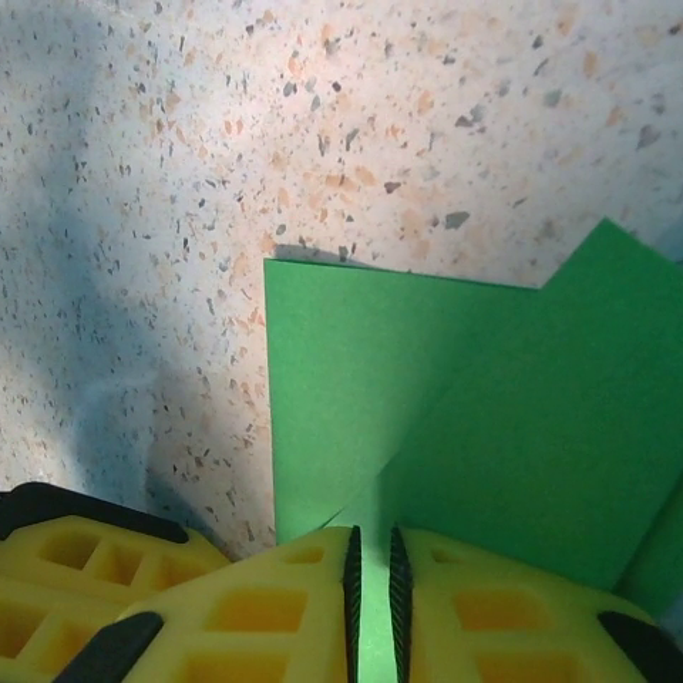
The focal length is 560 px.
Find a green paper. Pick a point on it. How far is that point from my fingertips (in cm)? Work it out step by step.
Where the fingertips would meet: pixel (377, 554), depth: about 9.3 cm
Green paper: pixel (548, 458), depth: about 7.0 cm
Forward = object depth - fingertip depth = 7.0 - 9.3 = -2.3 cm
Right of the fingertips: about 2.1 cm
Down from the fingertips: about -2.1 cm
Total distance = sqrt(forward^2 + right^2 + down^2) = sqrt((-2.3)^2 + 2.1^2 + (-2.1)^2) = 3.8 cm
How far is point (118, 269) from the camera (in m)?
0.137
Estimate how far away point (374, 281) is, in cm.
8.5
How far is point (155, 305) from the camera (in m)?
0.129
